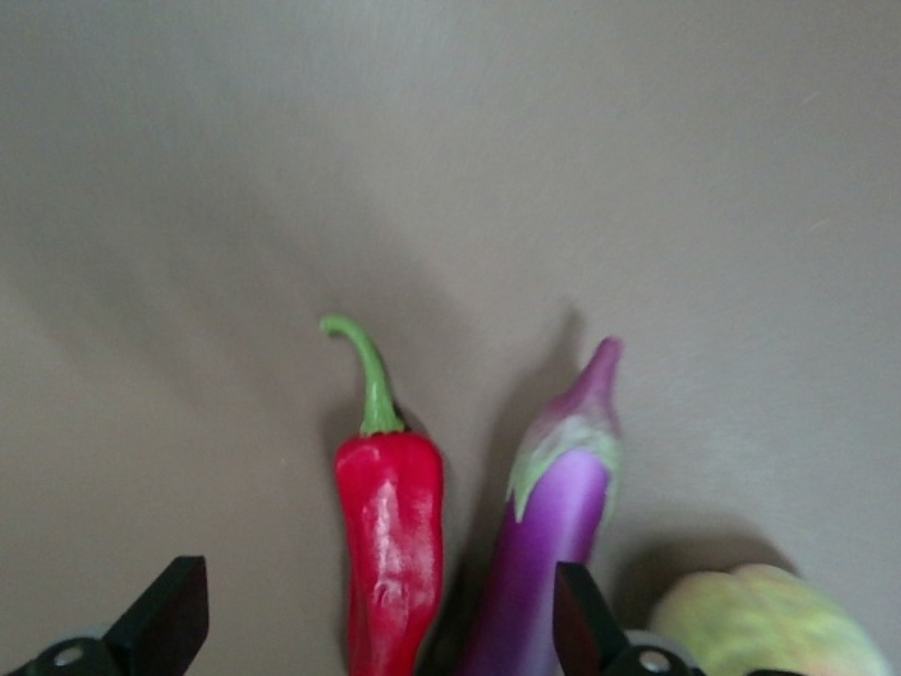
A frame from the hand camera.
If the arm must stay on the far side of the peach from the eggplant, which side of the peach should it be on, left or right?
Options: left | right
right
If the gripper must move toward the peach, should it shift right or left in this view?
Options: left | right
right
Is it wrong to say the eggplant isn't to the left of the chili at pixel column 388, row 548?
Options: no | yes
no
